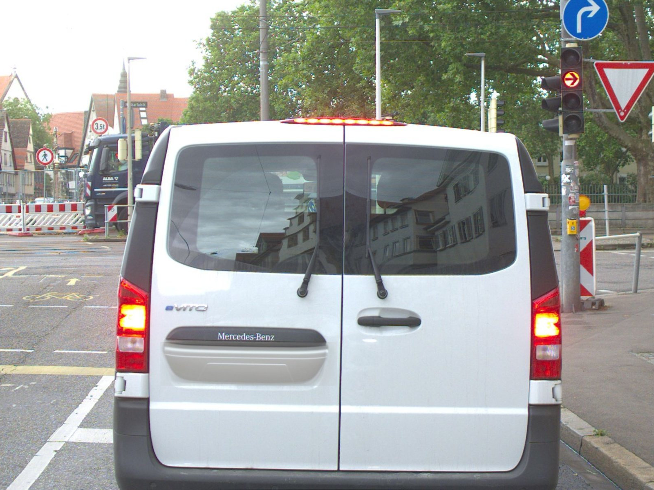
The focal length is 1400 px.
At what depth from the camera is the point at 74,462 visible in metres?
8.27

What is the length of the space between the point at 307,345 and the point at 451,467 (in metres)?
0.73

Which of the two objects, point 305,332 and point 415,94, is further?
point 415,94

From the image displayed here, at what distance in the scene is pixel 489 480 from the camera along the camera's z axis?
5489 mm

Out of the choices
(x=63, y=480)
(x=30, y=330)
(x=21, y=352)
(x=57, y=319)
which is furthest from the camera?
(x=57, y=319)

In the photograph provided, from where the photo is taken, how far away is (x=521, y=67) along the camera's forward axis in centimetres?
4939

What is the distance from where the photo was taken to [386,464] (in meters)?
5.49

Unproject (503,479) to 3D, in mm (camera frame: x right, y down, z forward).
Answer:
(691, 914, 5486)

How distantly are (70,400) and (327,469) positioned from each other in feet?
18.1

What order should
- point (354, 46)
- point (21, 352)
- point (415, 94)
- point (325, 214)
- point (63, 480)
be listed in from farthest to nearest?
point (415, 94), point (354, 46), point (21, 352), point (63, 480), point (325, 214)

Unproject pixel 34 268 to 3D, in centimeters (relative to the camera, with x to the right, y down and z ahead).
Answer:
(-556, 45, 2655)

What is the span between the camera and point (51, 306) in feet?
59.5

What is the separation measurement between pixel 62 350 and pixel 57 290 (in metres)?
7.18

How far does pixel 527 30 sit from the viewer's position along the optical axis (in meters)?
42.1

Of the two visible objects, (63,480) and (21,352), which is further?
(21,352)

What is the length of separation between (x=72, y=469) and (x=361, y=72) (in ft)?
135

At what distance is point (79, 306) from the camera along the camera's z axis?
717 inches

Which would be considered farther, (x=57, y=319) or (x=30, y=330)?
(x=57, y=319)

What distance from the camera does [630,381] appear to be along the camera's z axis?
1136cm

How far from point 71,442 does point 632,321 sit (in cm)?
942

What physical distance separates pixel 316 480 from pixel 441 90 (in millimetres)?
45756

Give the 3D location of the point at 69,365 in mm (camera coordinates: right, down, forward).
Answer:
(-2290, 1065, 12441)

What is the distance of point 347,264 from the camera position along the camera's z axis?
5.40 metres
